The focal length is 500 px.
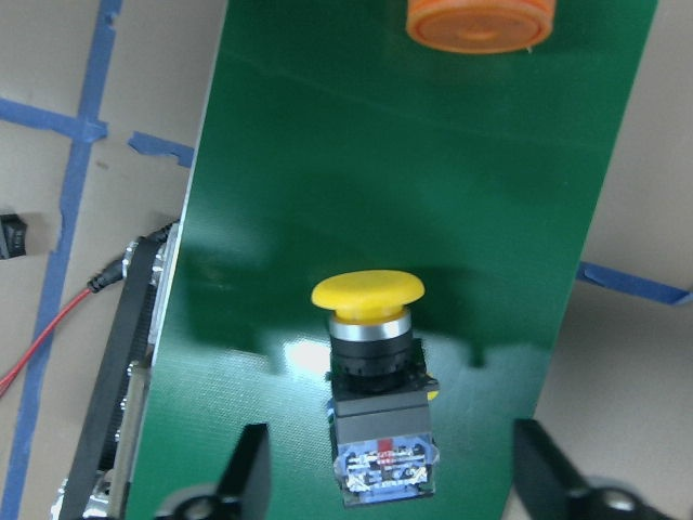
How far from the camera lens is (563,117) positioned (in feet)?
0.608

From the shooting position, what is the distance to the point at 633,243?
26.8 cm

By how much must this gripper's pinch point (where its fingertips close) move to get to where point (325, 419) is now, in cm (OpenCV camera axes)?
(-2.2, 0.4, 3.7)

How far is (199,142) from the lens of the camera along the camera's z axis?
18.0 centimetres

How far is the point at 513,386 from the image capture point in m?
0.198

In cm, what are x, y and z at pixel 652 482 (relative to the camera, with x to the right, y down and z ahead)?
(17.6, 12.8, 29.0)

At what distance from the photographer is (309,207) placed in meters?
0.185

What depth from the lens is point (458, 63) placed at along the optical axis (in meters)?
0.181

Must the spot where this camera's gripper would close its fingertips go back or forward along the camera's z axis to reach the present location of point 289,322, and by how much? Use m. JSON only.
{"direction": "forward", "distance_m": 0.030}

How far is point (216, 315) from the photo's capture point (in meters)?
0.189

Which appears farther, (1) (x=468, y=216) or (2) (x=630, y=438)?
(2) (x=630, y=438)

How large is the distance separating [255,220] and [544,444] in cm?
11.9

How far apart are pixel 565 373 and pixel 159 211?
23.3 cm

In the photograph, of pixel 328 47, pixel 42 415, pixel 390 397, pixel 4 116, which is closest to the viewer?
pixel 390 397

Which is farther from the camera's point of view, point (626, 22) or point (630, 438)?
point (630, 438)

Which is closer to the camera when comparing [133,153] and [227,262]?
[227,262]

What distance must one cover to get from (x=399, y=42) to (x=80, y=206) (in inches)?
6.92

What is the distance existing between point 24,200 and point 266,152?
5.86 inches

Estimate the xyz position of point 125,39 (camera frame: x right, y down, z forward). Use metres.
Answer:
(-0.108, -0.107, 0.241)

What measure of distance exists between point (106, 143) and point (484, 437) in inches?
8.70

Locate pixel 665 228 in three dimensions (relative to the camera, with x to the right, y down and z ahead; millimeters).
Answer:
(169, -18, 268)

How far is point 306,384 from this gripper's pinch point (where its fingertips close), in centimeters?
4.6

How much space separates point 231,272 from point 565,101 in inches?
5.46

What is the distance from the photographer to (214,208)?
0.601 ft

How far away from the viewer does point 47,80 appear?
0.794 ft

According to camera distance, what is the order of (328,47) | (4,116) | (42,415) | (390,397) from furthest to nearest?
(42,415) → (4,116) → (328,47) → (390,397)

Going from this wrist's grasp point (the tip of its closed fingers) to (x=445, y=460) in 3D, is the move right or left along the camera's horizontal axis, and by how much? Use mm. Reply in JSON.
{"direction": "right", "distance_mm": 26}
